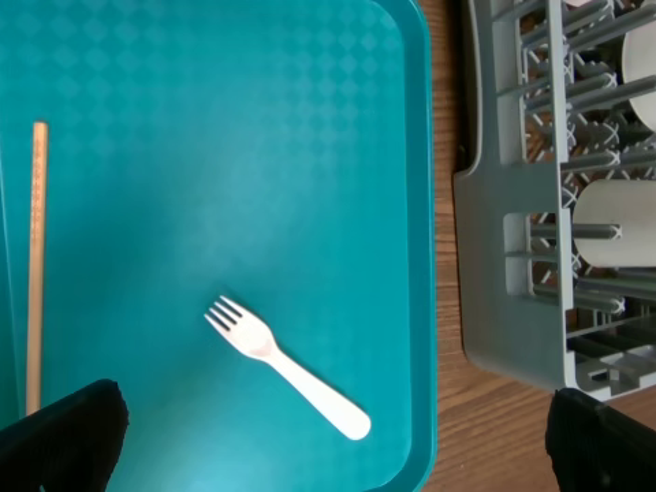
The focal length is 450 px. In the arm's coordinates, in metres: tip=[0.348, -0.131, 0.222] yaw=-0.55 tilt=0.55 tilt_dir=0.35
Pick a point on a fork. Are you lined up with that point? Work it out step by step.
Fork: pixel (241, 327)
Going straight down, the gripper lands at: (218, 284)
Offset right in the picture ≈ 0.015 m
Offset up in the picture ≈ -0.030 m
Picture right, in the arm's axes = (cos(yaw), sin(yaw)) = (cos(-0.55), sin(-0.55)) = (0.853, -0.523)
Picture up, in the arm's axes = (-sin(yaw), cos(yaw)) = (0.523, 0.853)
Move = offset right · picture right + offset up · picture up = 0.015 · (0.853, -0.523) + (-0.030) · (0.523, 0.853) = (-0.003, -0.033) m
Goal = tip + move = (0.348, -0.131) + (-0.003, -0.033) = (0.345, -0.164) m
Distance to move = √((-0.003)² + (-0.033)²) = 0.033 m
Lined up (within 0.02 m)? 0.033 ≥ 0.02, so no
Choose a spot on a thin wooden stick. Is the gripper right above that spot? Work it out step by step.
Thin wooden stick: pixel (40, 129)
Going straight down, the gripper lands at: (218, 284)
Offset right in the picture ≈ -0.105 m
Offset up in the picture ≈ 0.097 m
Picture right, in the arm's axes = (cos(yaw), sin(yaw)) = (cos(-0.55), sin(-0.55)) = (0.853, -0.523)
Picture up, in the arm's axes = (-sin(yaw), cos(yaw)) = (0.523, 0.853)
Move = offset right · picture right + offset up · picture up = -0.105 · (0.853, -0.523) + 0.097 · (0.523, 0.853) = (-0.039, 0.138) m
Goal = tip + move = (0.348, -0.131) + (-0.039, 0.138) = (0.309, 0.007) m
Distance to move = √((-0.039)² + 0.138²) = 0.143 m
Lined up (within 0.02 m)? 0.143 ≥ 0.02, so no
